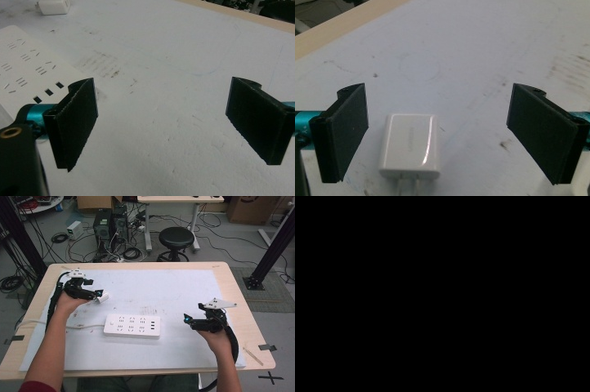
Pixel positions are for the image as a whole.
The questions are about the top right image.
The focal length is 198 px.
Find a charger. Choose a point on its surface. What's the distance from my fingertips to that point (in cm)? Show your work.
Where the fingertips would meet: at (437, 106), depth: about 11.4 cm
Charger: at (409, 147), depth: about 15.3 cm
Forward = object depth - fingertip depth = 15.3 - 11.4 = 3.9 cm
Right of the fingertips: about -1.8 cm
Down from the fingertips: about 3.5 cm
Straight-line distance = sqrt(forward^2 + right^2 + down^2) = sqrt(3.9^2 + (-1.8)^2 + 3.5^2) = 5.5 cm
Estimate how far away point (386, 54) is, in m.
0.25
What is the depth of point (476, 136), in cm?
18.9
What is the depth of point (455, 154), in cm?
17.9
